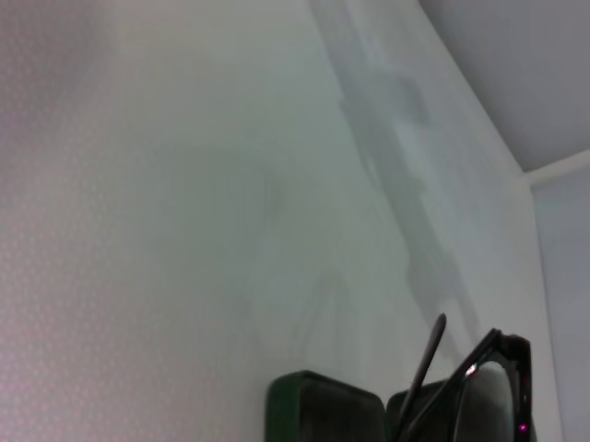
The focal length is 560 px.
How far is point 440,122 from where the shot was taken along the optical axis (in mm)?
434

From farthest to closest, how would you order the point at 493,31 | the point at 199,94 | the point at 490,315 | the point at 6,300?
1. the point at 493,31
2. the point at 490,315
3. the point at 199,94
4. the point at 6,300

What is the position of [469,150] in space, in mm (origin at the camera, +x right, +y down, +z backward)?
(143, -61, -475)

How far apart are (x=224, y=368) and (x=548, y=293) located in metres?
0.419

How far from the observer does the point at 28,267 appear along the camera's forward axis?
5.44 inches

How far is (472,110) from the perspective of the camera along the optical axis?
1.719ft

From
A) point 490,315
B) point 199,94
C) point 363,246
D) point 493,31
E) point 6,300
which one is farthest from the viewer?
point 493,31

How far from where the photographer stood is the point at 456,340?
0.331 metres

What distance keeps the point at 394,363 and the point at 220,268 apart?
0.114 m

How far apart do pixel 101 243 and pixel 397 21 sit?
1.104 feet

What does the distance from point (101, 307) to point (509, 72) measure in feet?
1.661

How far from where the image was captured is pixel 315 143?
26.7 centimetres

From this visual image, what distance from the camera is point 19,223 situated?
0.140 metres

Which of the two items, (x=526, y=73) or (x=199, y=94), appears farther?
(x=526, y=73)

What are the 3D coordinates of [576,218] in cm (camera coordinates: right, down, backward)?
(26.7, -0.4, -54.6)

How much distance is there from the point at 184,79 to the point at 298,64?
0.087m

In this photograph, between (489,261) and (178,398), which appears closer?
(178,398)

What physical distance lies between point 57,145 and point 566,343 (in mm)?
448

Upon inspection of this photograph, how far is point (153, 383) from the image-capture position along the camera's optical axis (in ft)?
0.513

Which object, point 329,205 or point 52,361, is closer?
point 52,361

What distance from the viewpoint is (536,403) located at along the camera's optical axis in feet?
1.337

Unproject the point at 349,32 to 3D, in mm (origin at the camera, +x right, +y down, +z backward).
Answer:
(30, -116, -342)

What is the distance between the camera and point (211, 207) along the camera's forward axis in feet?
0.642
